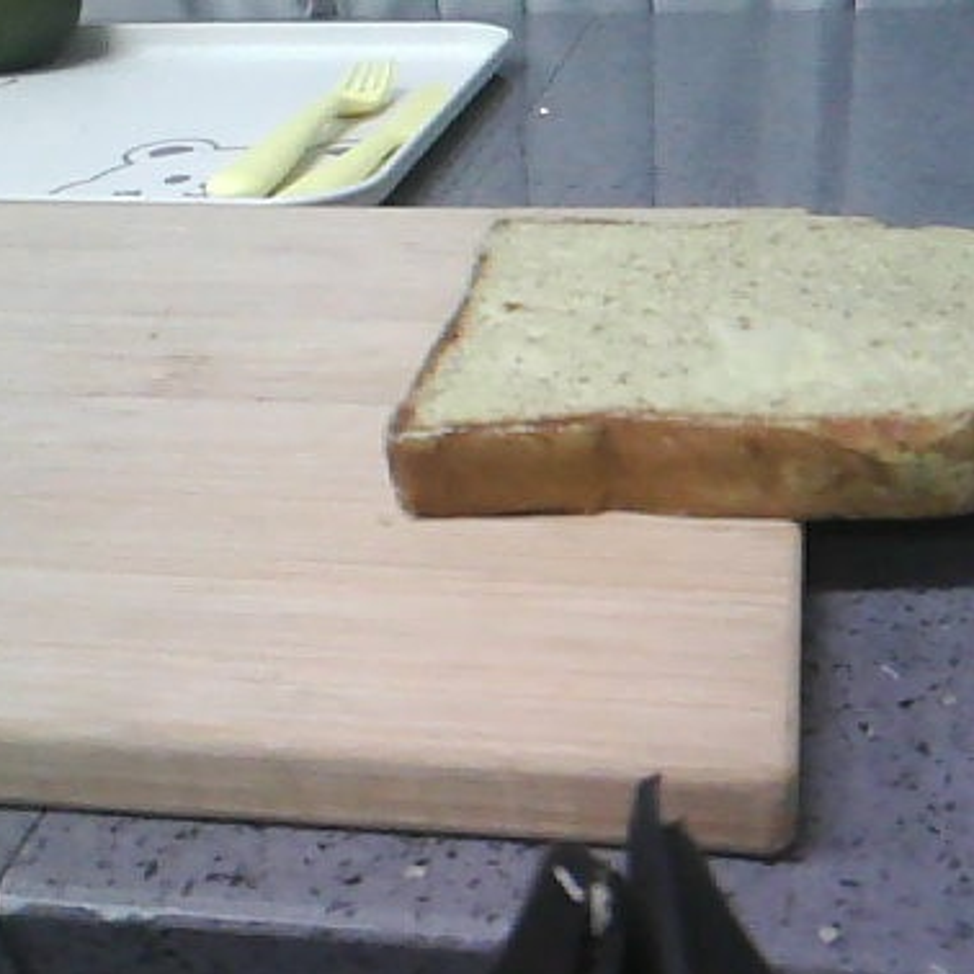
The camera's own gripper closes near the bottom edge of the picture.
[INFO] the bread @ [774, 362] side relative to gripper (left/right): right
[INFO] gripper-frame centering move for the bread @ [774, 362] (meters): right 0.030, up 0.025
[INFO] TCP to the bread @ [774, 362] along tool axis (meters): 0.150
